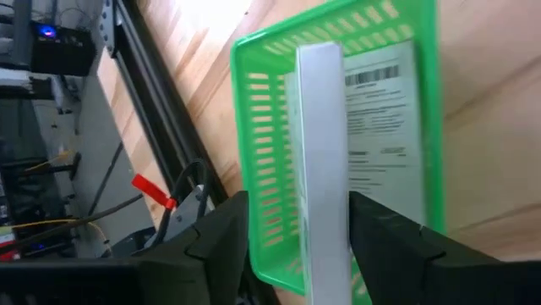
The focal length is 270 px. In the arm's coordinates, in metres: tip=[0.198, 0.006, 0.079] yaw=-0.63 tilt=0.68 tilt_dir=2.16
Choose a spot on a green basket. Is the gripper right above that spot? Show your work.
Green basket: at (271, 152)
Where the gripper would land: (357, 176)
Error right in the image ≈ -0.058 m
Error up in the image ≈ 0.010 m
Image right, in the arm's axes = (cos(yaw), sin(yaw)) = (cos(-0.63), sin(-0.63)) = (0.808, -0.589)
Image up, in the arm's axes = (-sin(yaw), cos(yaw)) = (0.589, 0.808)
Move = error right × image right + error up × image up = -0.058 × (0.808, -0.589) + 0.010 × (0.589, 0.808) = (-0.041, 0.042) m
Target = tip + move = (0.198, 0.006) + (-0.041, 0.042) = (0.157, 0.048) m
Length of the move = √((-0.041)² + 0.042²) = 0.059 m
Lined up (within 0.02 m)? 0.059 ≥ 0.02, so no
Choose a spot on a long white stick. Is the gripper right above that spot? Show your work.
Long white stick: at (321, 169)
Where the gripper would land: (357, 176)
Error right in the image ≈ 0.015 m (measured in the arm's xy plane; from this camera angle, the point appears left of the landing spot)
Error up in the image ≈ 0.016 m
Image right, in the arm's axes = (cos(yaw), sin(yaw)) = (cos(-0.63), sin(-0.63)) = (0.808, -0.589)
Image up, in the arm's axes = (-sin(yaw), cos(yaw)) = (0.589, 0.808)
Move = error right × image right + error up × image up = 0.015 × (0.808, -0.589) + 0.016 × (0.589, 0.808) = (0.022, 0.004) m
Target = tip + move = (0.198, 0.006) + (0.022, 0.004) = (0.220, 0.010) m
Length of the move = √(0.022² + 0.004²) = 0.022 m
Lined up (within 0.02 m)? 0.022 ≥ 0.02, so no
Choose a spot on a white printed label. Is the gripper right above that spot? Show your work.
White printed label: at (379, 127)
Where the gripper would land: (357, 176)
Error right in the image ≈ 0.012 m
Error up in the image ≈ 0.028 m
Image right, in the arm's axes = (cos(yaw), sin(yaw)) = (cos(-0.63), sin(-0.63)) = (0.808, -0.589)
Image up, in the arm's axes = (-sin(yaw), cos(yaw)) = (0.589, 0.808)
Move = error right × image right + error up × image up = 0.012 × (0.808, -0.589) + 0.028 × (0.589, 0.808) = (0.026, 0.016) m
Target = tip + move = (0.198, 0.006) + (0.026, 0.016) = (0.224, 0.022) m
Length of the move = √(0.026² + 0.016²) = 0.031 m
Lined up (within 0.02 m)? 0.031 ≥ 0.02, so no
